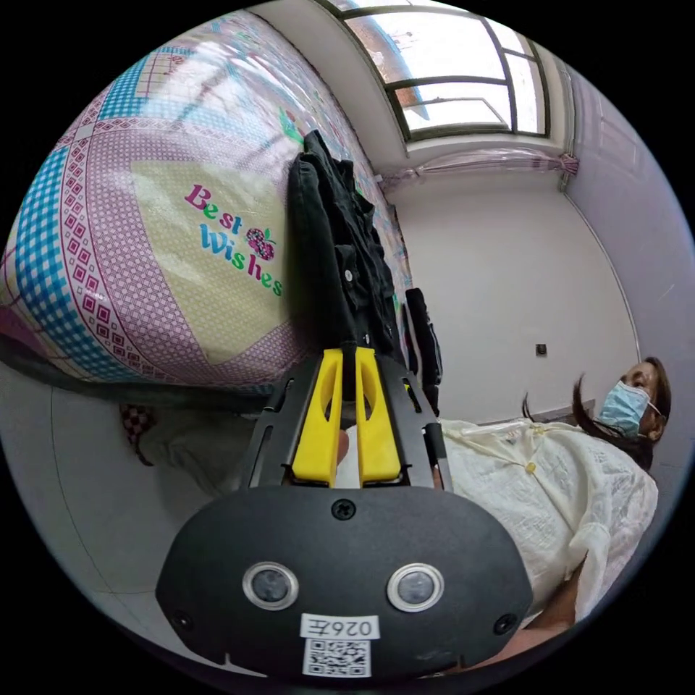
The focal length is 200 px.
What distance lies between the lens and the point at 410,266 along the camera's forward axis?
1898 mm

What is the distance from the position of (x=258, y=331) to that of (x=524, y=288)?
208.9 centimetres

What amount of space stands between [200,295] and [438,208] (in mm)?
2543

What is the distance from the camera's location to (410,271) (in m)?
1.889

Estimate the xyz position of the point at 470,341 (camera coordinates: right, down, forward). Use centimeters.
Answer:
(102.2, -11.0, 155.2)

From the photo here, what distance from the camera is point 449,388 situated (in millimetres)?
1588

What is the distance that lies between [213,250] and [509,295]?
202.7 centimetres

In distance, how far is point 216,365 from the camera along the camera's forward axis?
147 millimetres

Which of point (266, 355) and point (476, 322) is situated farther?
point (476, 322)

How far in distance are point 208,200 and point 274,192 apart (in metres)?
0.113

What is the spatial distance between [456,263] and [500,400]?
4.229 ft

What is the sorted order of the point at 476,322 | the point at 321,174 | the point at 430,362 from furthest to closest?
1. the point at 476,322
2. the point at 430,362
3. the point at 321,174

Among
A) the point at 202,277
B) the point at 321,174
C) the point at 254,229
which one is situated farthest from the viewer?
the point at 321,174

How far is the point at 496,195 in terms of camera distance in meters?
1.492

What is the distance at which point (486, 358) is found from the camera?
4.839 feet

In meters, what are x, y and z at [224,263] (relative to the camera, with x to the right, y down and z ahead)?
(-0.105, -0.076, 0.141)

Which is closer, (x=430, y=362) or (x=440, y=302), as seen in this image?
(x=430, y=362)

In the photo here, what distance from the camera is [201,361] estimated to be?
0.440 ft

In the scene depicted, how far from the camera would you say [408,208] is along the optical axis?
6.412 feet

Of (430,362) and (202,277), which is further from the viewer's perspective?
(430,362)

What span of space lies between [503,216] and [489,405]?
1.896 metres

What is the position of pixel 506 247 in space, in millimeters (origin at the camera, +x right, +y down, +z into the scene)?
(1494, -1016, 1450)

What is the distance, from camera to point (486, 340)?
1.486 m
